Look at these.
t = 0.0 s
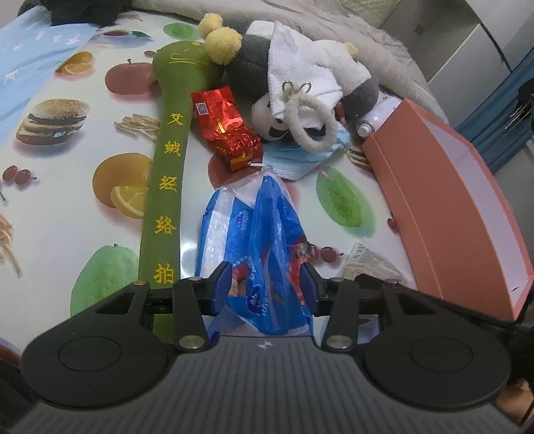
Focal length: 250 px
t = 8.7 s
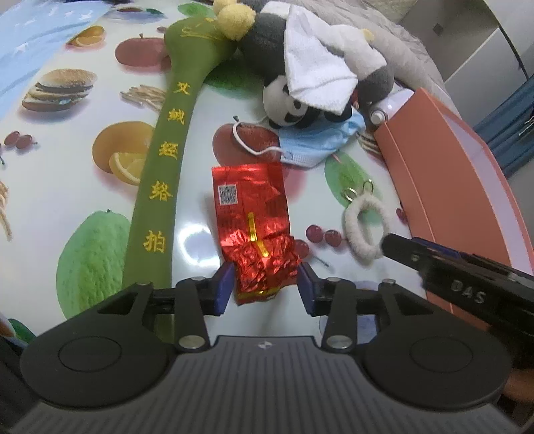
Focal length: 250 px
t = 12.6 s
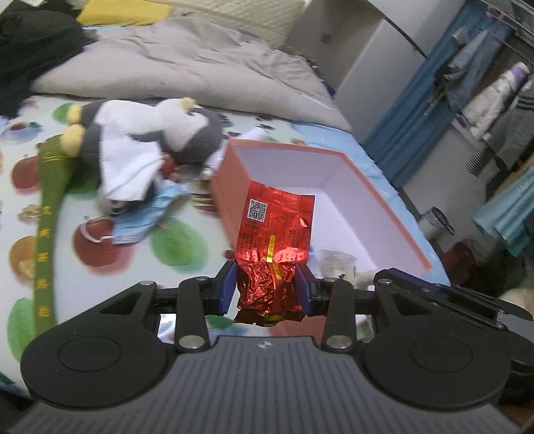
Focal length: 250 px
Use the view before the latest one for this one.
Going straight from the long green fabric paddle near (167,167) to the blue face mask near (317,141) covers 16.8 cm.
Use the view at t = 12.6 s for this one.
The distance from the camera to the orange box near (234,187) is 39.2 cm.
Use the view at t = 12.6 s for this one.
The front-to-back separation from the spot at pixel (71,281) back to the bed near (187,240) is 13.2 cm.
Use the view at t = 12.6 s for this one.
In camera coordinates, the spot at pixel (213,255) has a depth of 38.2 cm.
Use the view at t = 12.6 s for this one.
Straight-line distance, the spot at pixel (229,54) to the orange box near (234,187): 76.8 cm.
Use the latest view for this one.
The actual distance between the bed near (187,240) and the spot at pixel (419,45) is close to 241.3 cm.
